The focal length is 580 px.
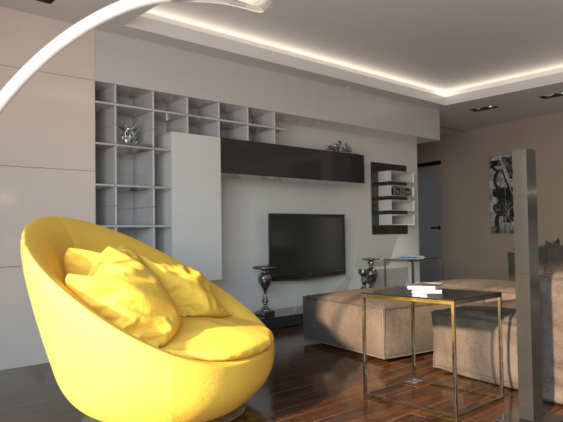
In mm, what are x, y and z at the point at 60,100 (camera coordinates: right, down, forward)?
(-1615, -813, 4486)

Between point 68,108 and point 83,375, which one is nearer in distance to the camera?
point 83,375

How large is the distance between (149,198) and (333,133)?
2.64 m

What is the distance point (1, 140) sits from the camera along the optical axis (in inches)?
166

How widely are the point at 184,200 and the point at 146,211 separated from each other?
32 cm

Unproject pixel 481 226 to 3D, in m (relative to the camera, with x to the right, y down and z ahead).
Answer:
(3.10, 0.25, 8.82)

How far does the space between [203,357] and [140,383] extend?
300 mm

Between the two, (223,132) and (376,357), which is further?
(223,132)

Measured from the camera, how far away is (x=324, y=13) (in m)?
4.77

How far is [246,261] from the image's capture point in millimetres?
5960

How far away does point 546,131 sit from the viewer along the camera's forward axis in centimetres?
783

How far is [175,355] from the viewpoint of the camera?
2.37m

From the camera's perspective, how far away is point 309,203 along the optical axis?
6.54 metres

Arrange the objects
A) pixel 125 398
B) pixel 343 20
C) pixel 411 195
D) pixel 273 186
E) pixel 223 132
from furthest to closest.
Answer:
1. pixel 411 195
2. pixel 273 186
3. pixel 223 132
4. pixel 343 20
5. pixel 125 398

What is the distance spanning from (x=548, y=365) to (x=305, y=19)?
335cm

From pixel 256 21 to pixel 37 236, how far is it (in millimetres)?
2939

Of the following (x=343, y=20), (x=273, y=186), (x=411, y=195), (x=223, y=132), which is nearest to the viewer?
(x=343, y=20)

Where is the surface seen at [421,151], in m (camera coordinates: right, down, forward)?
(2.43, -1.03, 9.98)

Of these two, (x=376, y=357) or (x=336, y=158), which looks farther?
(x=336, y=158)

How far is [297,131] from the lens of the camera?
6.47 m

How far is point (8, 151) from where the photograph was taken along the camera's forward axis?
4250mm

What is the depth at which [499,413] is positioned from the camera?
276 centimetres

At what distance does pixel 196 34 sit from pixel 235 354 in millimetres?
3223
